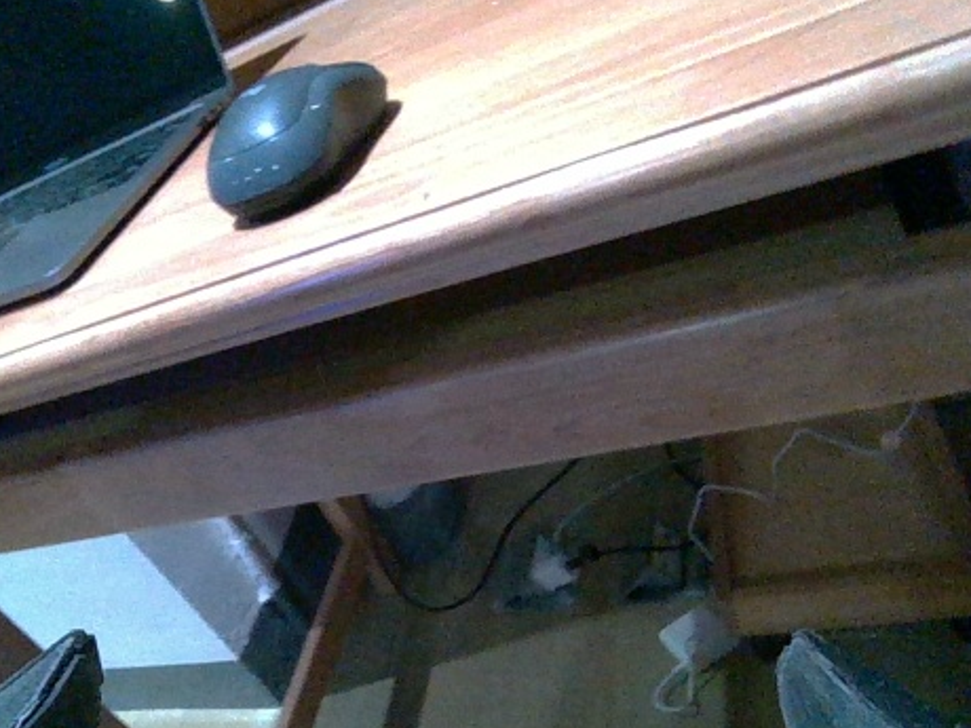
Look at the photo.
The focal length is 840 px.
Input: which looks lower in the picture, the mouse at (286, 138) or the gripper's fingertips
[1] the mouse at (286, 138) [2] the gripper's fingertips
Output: [2] the gripper's fingertips
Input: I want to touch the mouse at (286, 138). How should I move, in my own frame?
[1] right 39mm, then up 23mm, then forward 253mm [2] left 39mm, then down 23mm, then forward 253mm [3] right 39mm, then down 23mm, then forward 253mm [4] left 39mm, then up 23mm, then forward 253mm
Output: [4] left 39mm, then up 23mm, then forward 253mm
